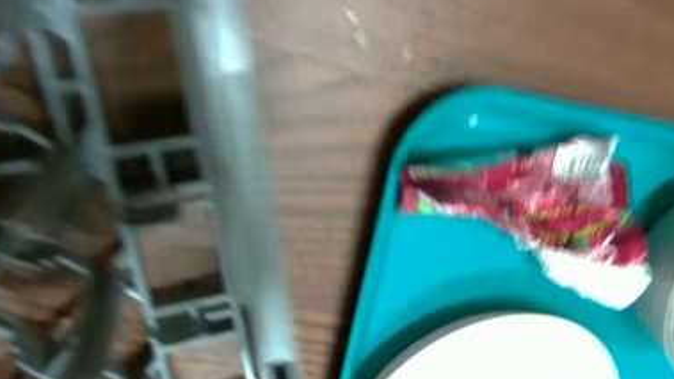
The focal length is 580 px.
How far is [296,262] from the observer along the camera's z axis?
285 mm

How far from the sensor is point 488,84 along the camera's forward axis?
283 mm

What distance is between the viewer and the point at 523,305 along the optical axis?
327 millimetres

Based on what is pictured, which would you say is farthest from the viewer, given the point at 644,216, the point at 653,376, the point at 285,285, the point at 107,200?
the point at 653,376

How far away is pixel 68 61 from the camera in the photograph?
224 mm

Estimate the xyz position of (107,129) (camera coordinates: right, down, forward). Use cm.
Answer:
(-8.8, -2.3, 23.6)

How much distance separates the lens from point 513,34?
0.279 m

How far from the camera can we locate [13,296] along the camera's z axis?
244 millimetres

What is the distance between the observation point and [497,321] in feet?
0.988

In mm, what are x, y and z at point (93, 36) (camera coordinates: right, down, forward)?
(-89, -56, 226)

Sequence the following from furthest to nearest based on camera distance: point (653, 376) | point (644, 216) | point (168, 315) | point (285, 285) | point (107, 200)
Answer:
point (653, 376) > point (644, 216) > point (285, 285) > point (168, 315) > point (107, 200)

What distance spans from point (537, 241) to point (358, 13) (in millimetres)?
139

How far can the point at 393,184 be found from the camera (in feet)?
0.873

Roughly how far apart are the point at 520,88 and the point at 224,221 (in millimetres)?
159

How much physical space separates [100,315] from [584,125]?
0.793ft

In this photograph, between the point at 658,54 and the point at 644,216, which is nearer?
the point at 658,54

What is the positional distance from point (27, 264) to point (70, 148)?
0.168 feet

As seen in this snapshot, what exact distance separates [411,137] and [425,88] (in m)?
0.030

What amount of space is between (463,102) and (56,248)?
183 millimetres

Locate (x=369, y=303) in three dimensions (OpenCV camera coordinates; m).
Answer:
(0.017, 0.058, 0.292)

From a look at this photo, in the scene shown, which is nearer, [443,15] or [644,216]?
[443,15]

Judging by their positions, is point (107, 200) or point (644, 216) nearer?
point (107, 200)

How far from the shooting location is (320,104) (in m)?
0.266
